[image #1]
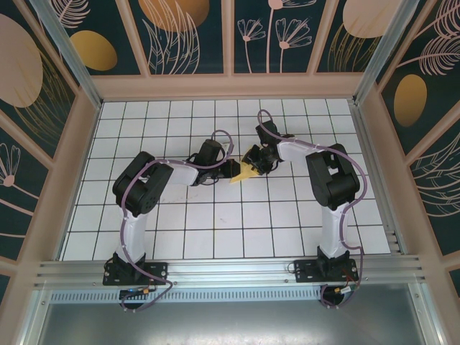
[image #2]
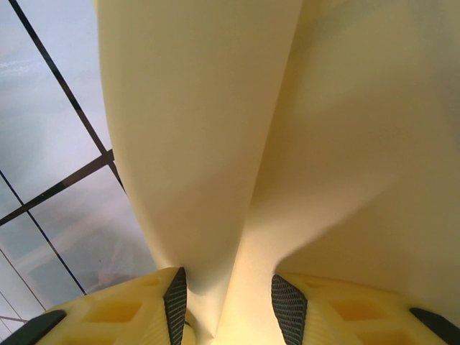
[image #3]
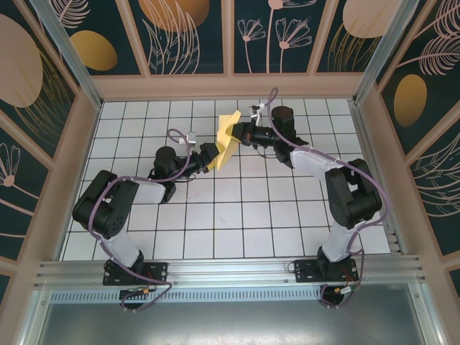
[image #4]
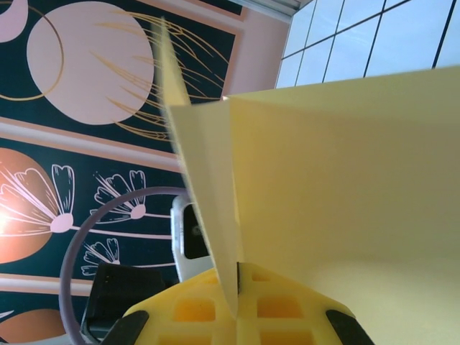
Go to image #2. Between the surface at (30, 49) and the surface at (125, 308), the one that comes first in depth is the surface at (125, 308).
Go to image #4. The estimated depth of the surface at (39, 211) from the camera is 637 mm.
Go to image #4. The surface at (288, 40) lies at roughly 633 mm from the camera.
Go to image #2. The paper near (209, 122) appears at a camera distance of 73 mm.
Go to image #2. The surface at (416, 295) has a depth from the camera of 68 mm.
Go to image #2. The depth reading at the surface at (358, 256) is 71 mm.
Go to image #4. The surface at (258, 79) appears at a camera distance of 688 mm.
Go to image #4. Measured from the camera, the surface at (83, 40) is 596 mm away.
